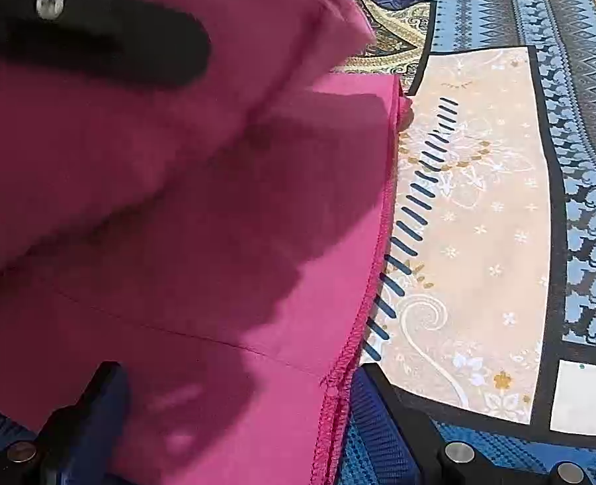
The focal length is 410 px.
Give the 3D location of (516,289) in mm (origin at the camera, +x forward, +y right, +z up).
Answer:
(140, 85, -16)

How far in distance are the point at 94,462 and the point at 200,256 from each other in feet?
0.271

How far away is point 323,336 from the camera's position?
126mm

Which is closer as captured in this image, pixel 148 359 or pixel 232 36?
pixel 232 36

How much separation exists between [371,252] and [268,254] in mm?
39

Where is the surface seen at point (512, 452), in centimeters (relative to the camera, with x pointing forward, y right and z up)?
(10.0, 6.8, -6.1)

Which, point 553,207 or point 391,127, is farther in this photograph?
point 391,127

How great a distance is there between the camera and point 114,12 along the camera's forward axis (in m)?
0.062

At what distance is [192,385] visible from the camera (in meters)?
0.109

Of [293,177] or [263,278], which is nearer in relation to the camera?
[263,278]

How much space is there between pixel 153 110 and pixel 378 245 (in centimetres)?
10.0

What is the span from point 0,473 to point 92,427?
25 mm

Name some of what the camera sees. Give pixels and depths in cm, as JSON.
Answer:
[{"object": "patchwork bedspread", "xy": [479, 230], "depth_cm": 16.4}, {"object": "pink pants", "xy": [196, 256], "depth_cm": 14.3}]

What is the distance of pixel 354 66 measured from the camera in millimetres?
314

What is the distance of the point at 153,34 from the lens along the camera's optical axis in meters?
0.072

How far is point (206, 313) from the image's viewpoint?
12.7 centimetres

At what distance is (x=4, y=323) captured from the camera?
0.105m

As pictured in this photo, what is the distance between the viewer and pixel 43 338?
107 millimetres
